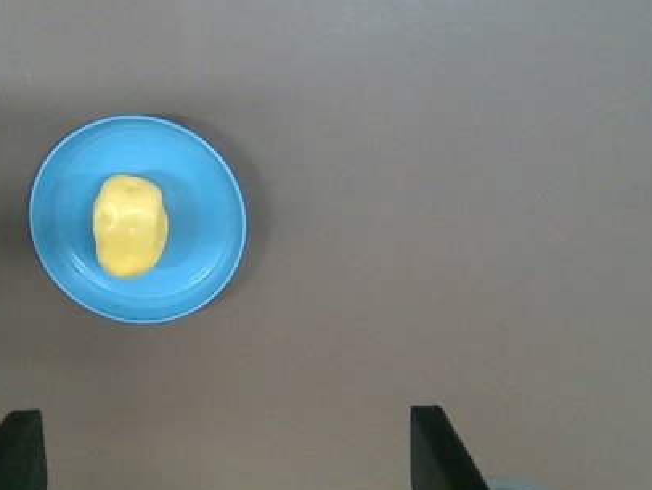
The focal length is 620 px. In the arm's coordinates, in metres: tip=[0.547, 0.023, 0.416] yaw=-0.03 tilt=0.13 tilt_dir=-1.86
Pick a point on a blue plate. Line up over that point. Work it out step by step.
Blue plate: pixel (153, 148)
Spot straight below the gripper: (268, 146)
Error right in the image ≈ -0.104 m
Error up in the image ≈ 0.000 m
Image right, in the arm's axes = (cos(yaw), sin(yaw)) = (cos(-0.03), sin(-0.03)) = (1.000, -0.030)
Image up, in the arm's axes = (-sin(yaw), cos(yaw)) = (0.030, 1.000)
Move = error right × image right + error up × image up = -0.104 × (1.000, -0.030) + 0.000 × (0.030, 1.000) = (-0.104, 0.003) m
Goal = tip + move = (0.547, 0.023) + (-0.104, 0.003) = (0.443, 0.026) m
Distance to move = √((-0.104)² + 0.003²) = 0.104 m
Lined up before moving (within 0.02 m)? 0.104 ≥ 0.02, so no
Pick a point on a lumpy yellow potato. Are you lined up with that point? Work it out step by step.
Lumpy yellow potato: pixel (130, 220)
Spot straight below the gripper: (268, 146)
Error right in the image ≈ -0.117 m
Error up in the image ≈ -0.056 m
Image right, in the arm's axes = (cos(yaw), sin(yaw)) = (cos(-0.03), sin(-0.03)) = (1.000, -0.030)
Image up, in the arm's axes = (-sin(yaw), cos(yaw)) = (0.030, 1.000)
Move = error right × image right + error up × image up = -0.117 × (1.000, -0.030) + (-0.056) × (0.030, 1.000) = (-0.119, -0.052) m
Goal = tip + move = (0.547, 0.023) + (-0.119, -0.052) = (0.428, -0.029) m
Distance to move = √((-0.119)² + (-0.052)²) = 0.130 m
Lined up (within 0.02 m)? 0.130 ≥ 0.02, so no
